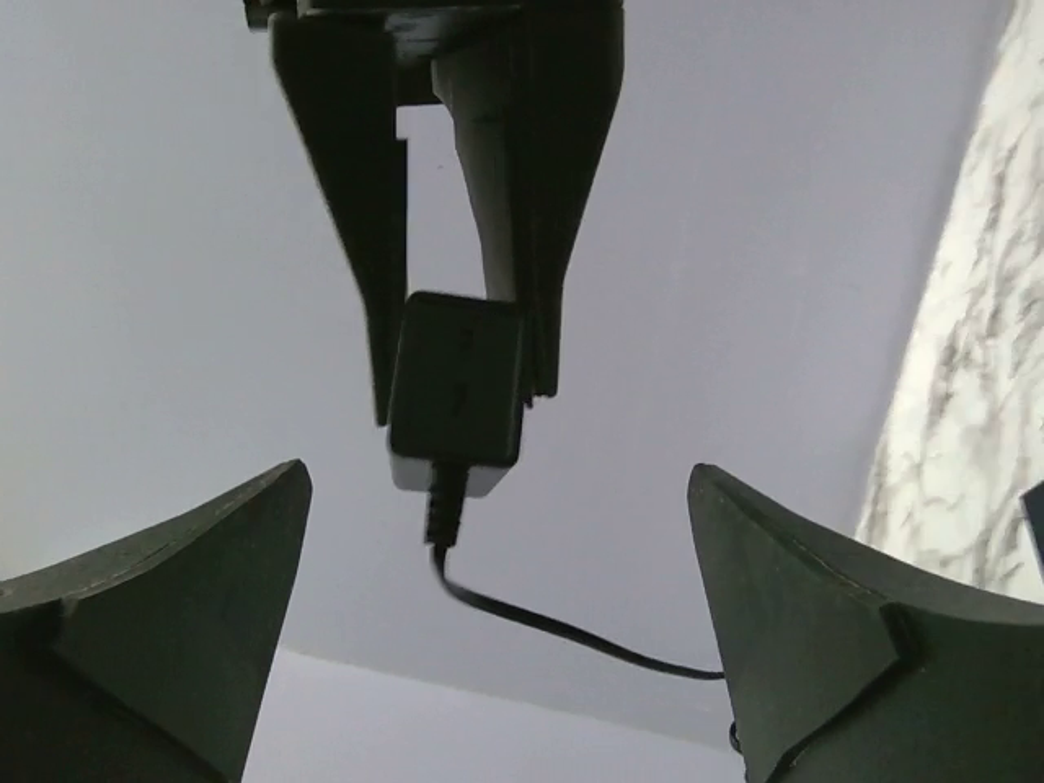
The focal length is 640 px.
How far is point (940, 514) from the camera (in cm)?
50.7
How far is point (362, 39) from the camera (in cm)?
11.4
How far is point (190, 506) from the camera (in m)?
0.737
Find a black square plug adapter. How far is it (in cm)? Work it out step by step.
Pixel: (454, 411)
Endpoints: (451, 467), (468, 298)
Apparent span = √((468 - 451)² + (467 - 298)²) = 170 px
Actual span ≈ 3.4 cm
Distance from the camera = focal length × actual span / apparent span = 640 × 3.4 / 170 = 12.8 cm
